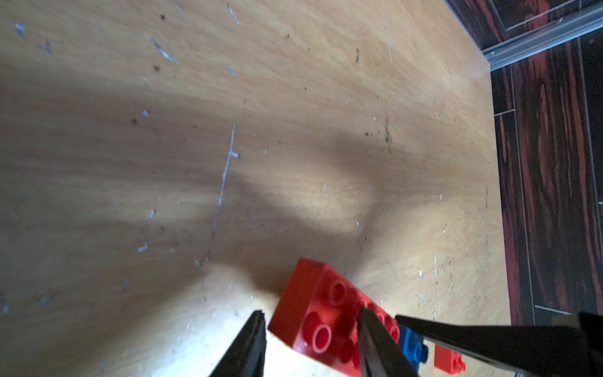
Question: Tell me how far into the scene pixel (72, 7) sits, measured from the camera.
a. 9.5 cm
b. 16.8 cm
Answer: a. 9.5 cm

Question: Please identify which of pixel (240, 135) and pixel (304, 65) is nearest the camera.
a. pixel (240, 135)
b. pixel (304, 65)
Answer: a. pixel (240, 135)

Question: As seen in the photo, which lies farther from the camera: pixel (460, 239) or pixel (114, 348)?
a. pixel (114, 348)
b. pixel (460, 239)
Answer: b. pixel (460, 239)

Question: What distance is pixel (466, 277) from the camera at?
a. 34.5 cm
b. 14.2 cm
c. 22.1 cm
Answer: a. 34.5 cm

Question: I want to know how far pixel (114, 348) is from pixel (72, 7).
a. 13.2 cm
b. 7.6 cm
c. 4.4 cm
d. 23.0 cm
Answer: a. 13.2 cm

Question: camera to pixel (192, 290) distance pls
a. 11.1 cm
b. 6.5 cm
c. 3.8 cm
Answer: a. 11.1 cm

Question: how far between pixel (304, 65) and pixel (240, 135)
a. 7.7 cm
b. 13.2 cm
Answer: a. 7.7 cm

